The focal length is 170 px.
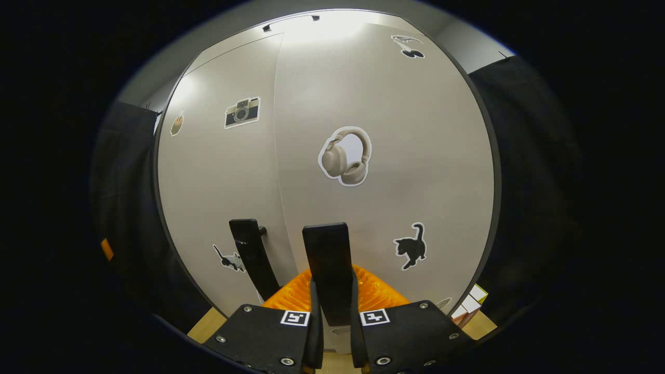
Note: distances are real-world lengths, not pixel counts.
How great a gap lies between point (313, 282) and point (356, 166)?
0.356ft

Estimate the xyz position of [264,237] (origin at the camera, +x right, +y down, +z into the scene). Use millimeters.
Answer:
(-72, 55, 156)

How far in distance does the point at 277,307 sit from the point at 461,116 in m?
0.240

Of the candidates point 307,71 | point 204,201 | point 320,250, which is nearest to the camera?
point 320,250

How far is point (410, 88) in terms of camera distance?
0.122 meters

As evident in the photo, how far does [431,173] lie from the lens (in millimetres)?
128

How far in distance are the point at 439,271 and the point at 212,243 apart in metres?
0.279

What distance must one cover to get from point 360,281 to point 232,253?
156 mm

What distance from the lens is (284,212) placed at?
144mm

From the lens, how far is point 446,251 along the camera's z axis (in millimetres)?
133

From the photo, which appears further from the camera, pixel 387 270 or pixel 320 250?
pixel 387 270

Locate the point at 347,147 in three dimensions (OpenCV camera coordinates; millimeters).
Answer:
(11, -41, 133)

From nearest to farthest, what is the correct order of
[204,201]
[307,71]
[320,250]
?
[320,250]
[307,71]
[204,201]

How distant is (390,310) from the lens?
60 millimetres

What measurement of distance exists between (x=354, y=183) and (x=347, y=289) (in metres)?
0.096

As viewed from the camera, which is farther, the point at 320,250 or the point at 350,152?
the point at 350,152

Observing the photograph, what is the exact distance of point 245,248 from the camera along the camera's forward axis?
11.9 centimetres

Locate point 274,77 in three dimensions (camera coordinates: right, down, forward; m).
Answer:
(-0.068, -0.146, 0.137)

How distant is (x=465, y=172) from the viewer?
4.87 inches

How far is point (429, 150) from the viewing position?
0.127m

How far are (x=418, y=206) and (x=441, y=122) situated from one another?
0.095 metres

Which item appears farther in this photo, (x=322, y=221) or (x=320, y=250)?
(x=322, y=221)

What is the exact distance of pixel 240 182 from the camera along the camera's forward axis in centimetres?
15.1
